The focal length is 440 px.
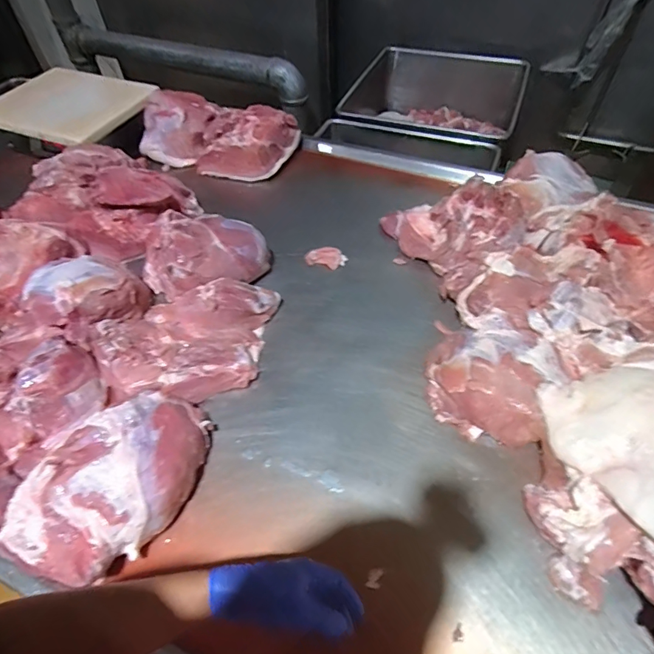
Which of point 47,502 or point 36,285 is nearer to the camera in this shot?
point 47,502

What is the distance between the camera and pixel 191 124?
1090 mm

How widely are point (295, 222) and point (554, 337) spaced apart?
66.9 centimetres

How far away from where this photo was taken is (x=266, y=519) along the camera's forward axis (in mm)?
617

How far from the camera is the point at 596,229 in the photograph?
820mm

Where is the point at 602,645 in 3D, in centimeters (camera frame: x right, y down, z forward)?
(32.3, 37.4, 51.4)

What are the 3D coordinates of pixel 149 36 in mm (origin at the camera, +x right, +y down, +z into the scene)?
(-707, -1161, 1748)

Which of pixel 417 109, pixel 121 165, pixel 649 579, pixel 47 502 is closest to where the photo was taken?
pixel 649 579

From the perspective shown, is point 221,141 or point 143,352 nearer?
point 143,352

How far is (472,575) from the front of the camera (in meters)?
0.565

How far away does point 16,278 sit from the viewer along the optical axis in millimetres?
823

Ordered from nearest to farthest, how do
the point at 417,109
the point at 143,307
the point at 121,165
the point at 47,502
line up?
1. the point at 47,502
2. the point at 143,307
3. the point at 121,165
4. the point at 417,109

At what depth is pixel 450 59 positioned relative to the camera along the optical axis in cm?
189.9

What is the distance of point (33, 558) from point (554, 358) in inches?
30.47

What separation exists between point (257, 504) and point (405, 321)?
0.412m

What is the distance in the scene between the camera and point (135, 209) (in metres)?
0.923

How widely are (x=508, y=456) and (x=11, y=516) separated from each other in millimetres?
686

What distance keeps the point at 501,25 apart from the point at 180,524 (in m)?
2.106

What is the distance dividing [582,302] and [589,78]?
4.664 feet

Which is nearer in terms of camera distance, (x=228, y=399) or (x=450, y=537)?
(x=450, y=537)

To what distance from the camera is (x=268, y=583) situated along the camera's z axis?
17.64 inches

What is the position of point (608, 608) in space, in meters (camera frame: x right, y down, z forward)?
(0.344, 0.344, 0.534)

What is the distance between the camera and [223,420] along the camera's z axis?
70.4 cm
